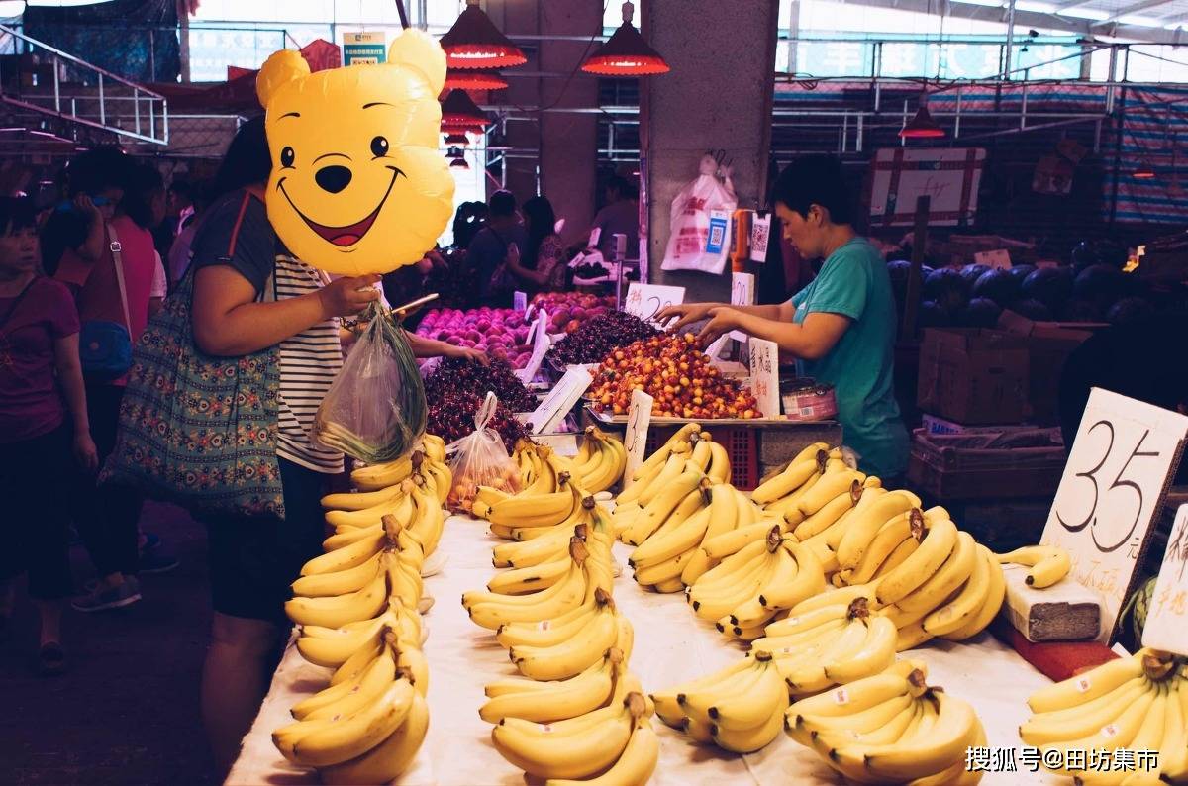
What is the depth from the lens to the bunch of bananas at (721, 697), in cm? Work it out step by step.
Edges: (665, 724), (784, 675)
Physical size across the line of sight ~ 21.7 cm
Size in the image = sqrt((784 - 665)**2 + (724 - 675)**2) = 129 px
Focal length ~ 1060 px
Depth = focal length * physical size / size in the image = 1060 * 21.7 / 129 = 178.3 cm
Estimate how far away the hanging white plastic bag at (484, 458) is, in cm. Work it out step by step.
Edges: (492, 392), (451, 510)
Physical size across the line of sight ~ 39.7 cm
Size in the image = sqrt((492 - 451)**2 + (510 - 392)**2) = 125 px
Depth = focal length * physical size / size in the image = 1060 * 39.7 / 125 = 336.7 cm
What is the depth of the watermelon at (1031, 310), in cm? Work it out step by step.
Edges: (1015, 302), (1050, 317)
Physical size across the line of sight ~ 31.0 cm
Size in the image = sqrt((1050 - 1015)**2 + (317 - 302)**2) = 38 px
Depth = focal length * physical size / size in the image = 1060 * 31.0 / 38 = 864.7 cm
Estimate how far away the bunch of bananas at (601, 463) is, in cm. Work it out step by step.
Edges: (611, 434), (586, 491)
Physical size across the line of sight ~ 21.3 cm
Size in the image = sqrt((611 - 586)**2 + (491 - 434)**2) = 62 px
Depth = focal length * physical size / size in the image = 1060 * 21.3 / 62 = 364.2 cm
